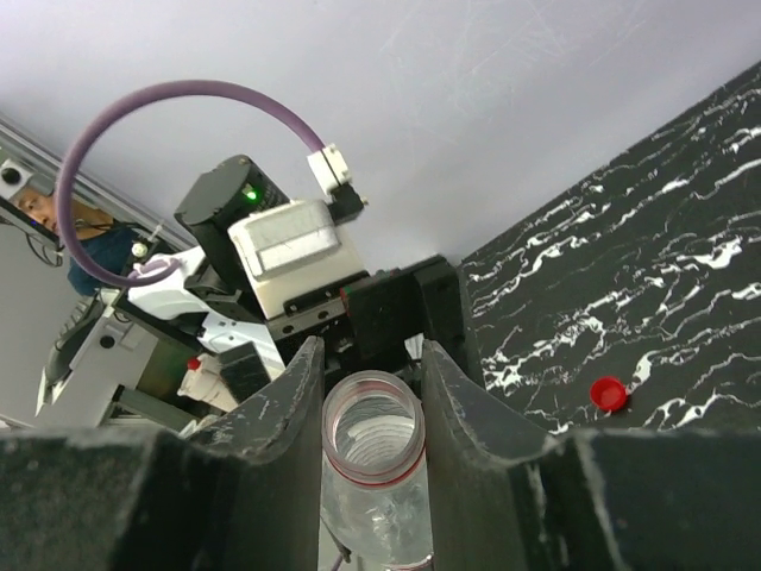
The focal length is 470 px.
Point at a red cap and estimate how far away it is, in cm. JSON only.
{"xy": [607, 393], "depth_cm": 46.6}
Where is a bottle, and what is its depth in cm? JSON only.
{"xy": [376, 512], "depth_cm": 15.4}
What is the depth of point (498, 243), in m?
0.725
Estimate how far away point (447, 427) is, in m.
0.079
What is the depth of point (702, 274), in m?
0.465
